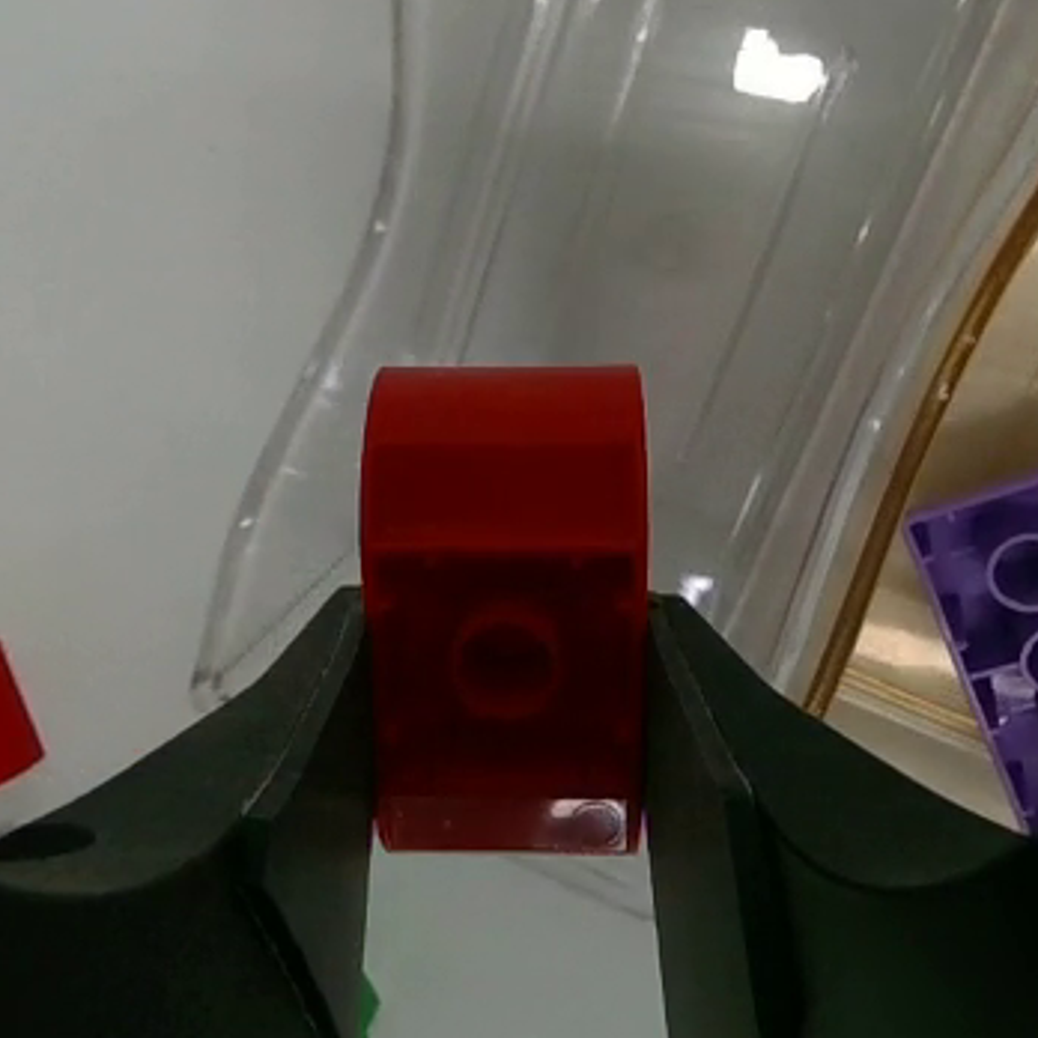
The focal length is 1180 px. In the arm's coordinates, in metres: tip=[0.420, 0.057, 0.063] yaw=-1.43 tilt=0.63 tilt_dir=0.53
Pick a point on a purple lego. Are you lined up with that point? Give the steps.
Purple lego: at (1036, 577)
Where the gripper would land if lowered vertically: (509, 611)
Gap right in the image ≈ 0.069 m
Gap up in the image ≈ -0.009 m, after correcting for the viewing angle (in raw pixels, the point is above the landing spot)
Image right, in the arm's axes = (cos(yaw), sin(yaw)) = (cos(-1.43), sin(-1.43)) = (0.140, -0.990)
Image up, in the arm's axes = (-sin(yaw), cos(yaw)) = (0.990, 0.140)
Move = gap right · image right + gap up · image up = 0.069 · (0.140, -0.990) + (-0.009) · (0.990, 0.140) = (0.001, -0.070) m
Target = tip + move = (0.420, 0.057) + (0.001, -0.070) = (0.421, -0.013) m
Length of the move = √(0.001² + (-0.070)²) = 0.070 m
Lined up (within 0.02 m)? 0.070 ≥ 0.02, so no
